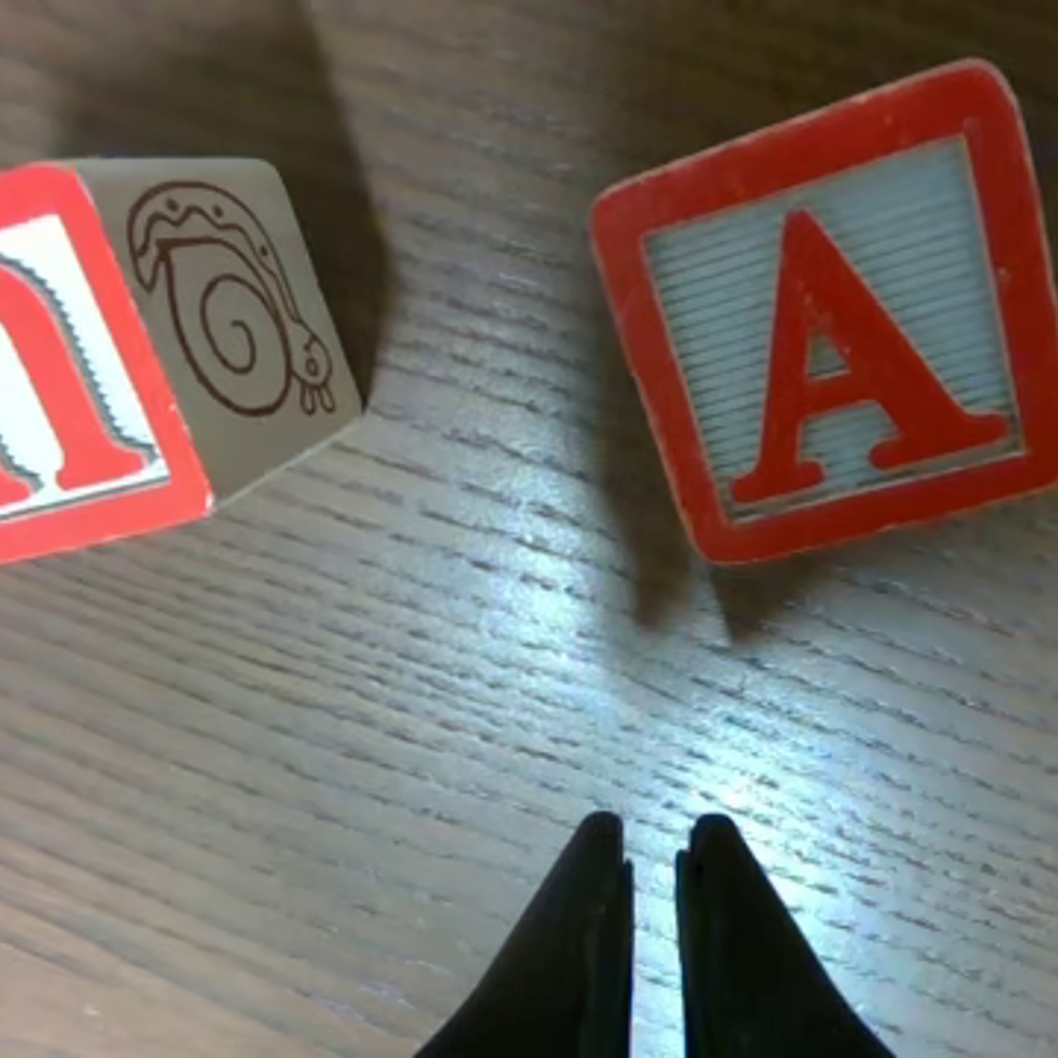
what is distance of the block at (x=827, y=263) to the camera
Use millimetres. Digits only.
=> 66
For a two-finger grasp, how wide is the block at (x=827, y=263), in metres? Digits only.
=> 0.029
